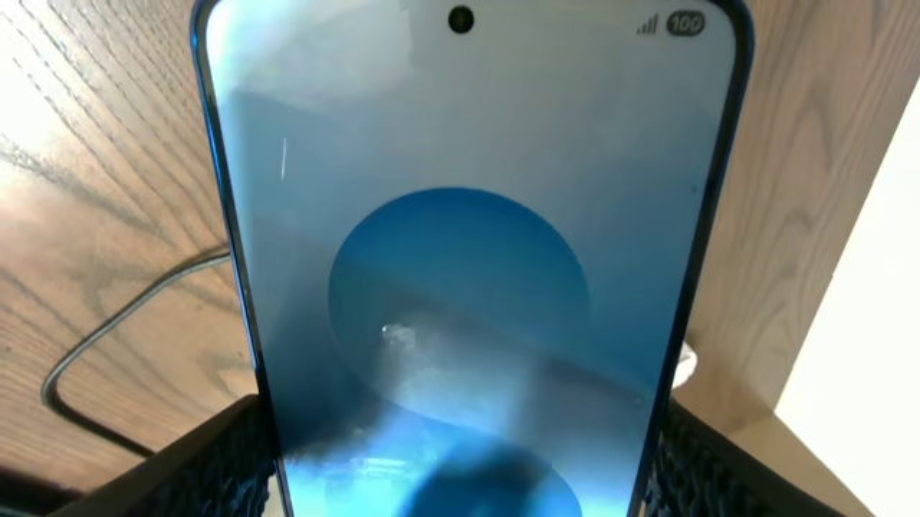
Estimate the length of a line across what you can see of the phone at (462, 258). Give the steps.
True span ≈ 7.4 cm
Endpoints: (233, 258), (702, 258)
Apparent span = 702 - 233 = 469 px
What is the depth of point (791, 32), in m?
0.296
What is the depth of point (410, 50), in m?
0.062
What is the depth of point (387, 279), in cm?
7.5
